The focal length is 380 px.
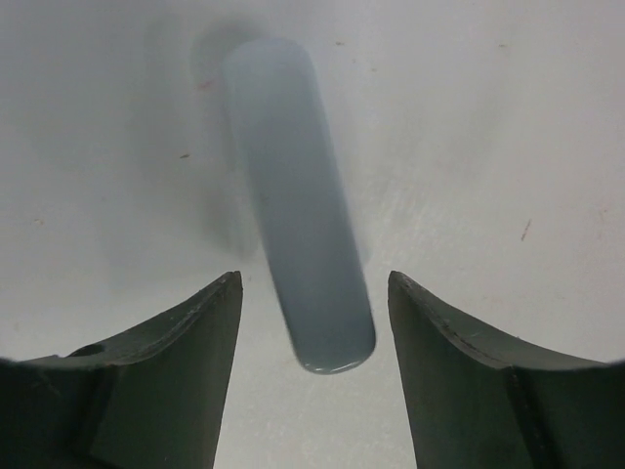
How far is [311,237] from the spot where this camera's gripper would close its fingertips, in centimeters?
2.0

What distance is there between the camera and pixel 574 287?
0.19 metres

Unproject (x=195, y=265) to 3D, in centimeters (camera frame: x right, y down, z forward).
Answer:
(-5.0, 1.2, 15.8)

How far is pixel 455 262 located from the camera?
0.574 ft

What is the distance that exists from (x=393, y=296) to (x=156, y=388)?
0.09 meters

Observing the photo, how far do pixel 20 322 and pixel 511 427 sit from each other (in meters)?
0.18

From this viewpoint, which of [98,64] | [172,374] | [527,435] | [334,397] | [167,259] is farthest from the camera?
[334,397]

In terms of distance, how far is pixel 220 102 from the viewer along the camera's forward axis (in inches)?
5.57

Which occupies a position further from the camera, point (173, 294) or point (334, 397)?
point (334, 397)

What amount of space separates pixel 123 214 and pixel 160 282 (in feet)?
0.10

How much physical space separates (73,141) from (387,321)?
149 mm

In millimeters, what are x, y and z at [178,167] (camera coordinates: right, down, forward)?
(-53, -27, 146)

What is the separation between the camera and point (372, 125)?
5.98 inches

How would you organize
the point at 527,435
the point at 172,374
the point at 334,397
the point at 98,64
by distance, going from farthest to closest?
the point at 334,397 > the point at 98,64 > the point at 172,374 > the point at 527,435

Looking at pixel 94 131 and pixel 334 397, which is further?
pixel 334 397

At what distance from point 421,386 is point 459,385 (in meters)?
0.03

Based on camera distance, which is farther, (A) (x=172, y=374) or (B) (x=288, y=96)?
(B) (x=288, y=96)

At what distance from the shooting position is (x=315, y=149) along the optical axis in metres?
0.15

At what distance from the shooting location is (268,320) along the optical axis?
6.70 inches

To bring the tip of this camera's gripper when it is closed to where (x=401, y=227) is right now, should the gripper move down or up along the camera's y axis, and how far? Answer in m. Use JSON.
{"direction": "up", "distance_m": 0.021}

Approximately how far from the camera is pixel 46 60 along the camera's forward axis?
0.13 m

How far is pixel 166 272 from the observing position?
15.7 cm

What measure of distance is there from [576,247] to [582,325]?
45mm

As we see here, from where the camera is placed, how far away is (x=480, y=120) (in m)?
0.16

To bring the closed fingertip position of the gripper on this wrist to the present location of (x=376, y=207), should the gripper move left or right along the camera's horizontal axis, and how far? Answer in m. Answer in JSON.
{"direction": "right", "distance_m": 0.026}

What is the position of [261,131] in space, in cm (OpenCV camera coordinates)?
(-2.1, -4.1, 14.7)

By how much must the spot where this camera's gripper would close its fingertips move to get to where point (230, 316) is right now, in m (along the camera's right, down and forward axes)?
(-0.028, 0.010, -0.019)
